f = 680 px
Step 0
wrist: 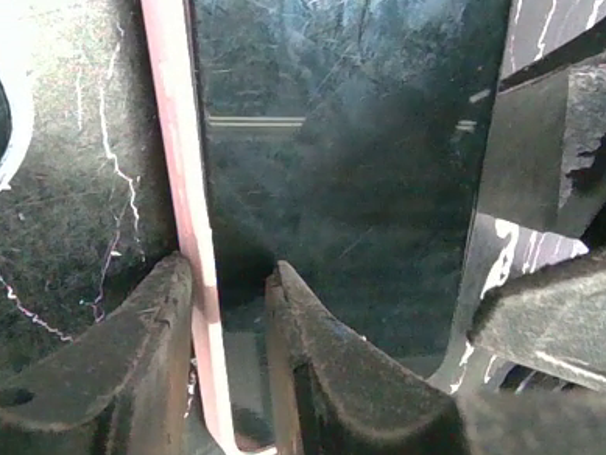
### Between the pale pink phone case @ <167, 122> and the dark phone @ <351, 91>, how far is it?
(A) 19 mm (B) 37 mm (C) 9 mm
B

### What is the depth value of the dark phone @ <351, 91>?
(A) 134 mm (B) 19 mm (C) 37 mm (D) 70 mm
A

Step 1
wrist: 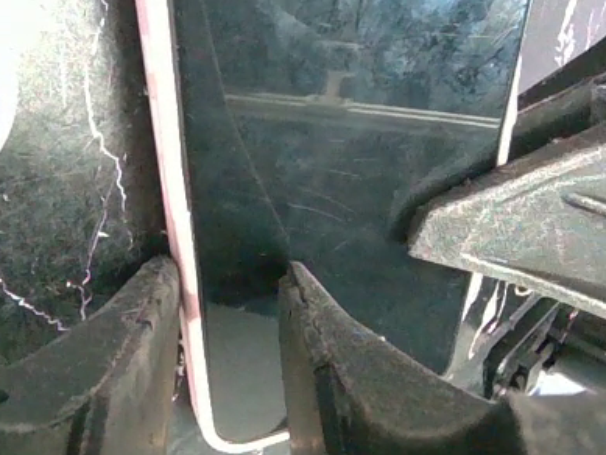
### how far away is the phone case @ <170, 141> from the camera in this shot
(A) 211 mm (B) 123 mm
B

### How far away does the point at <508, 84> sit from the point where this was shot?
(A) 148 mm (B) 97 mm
A

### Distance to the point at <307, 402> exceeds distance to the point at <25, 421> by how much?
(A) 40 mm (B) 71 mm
A

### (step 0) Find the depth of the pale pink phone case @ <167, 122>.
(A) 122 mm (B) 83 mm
A

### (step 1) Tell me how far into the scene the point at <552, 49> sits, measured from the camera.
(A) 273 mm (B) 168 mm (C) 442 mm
A

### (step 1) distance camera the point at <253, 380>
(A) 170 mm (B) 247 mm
A

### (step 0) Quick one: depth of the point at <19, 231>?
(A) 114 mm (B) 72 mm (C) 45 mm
A

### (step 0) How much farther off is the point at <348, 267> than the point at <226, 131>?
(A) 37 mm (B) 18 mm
A

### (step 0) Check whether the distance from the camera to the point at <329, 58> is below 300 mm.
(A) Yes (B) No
A

